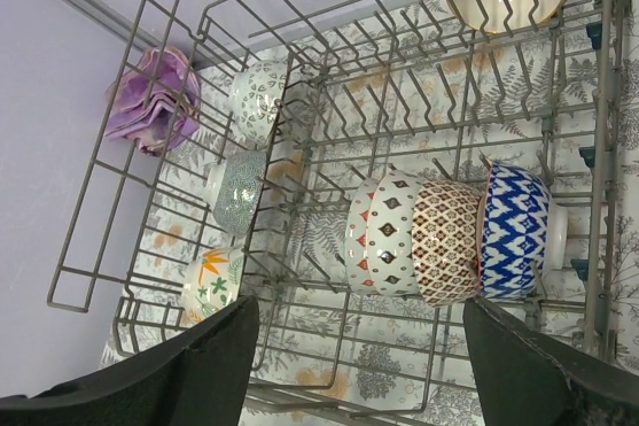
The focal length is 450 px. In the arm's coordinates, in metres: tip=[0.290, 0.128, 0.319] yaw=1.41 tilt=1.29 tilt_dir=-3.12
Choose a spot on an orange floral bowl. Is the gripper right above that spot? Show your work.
Orange floral bowl: at (212, 279)
Spot straight below the gripper: (553, 365)
Gap right in the picture ≈ -0.321 m
Gap up in the picture ≈ 0.100 m
Picture right, in the arm's axes = (cos(yaw), sin(yaw)) = (cos(1.41), sin(1.41)) = (0.160, 0.987)
Picture up, in the arm's axes = (-sin(yaw), cos(yaw)) = (-0.987, 0.160)
Move = gap right * picture right + gap up * picture up = -0.321 * (0.160, 0.987) + 0.100 * (-0.987, 0.160) = (-0.150, -0.301) m
Target = tip + move = (0.290, 0.128) + (-0.150, -0.301) = (0.140, -0.173) m
Distance to move = sqrt((-0.150)^2 + (-0.301)^2) = 0.336 m
Lined up (within 0.02 m)? 0.336 >= 0.02, so no
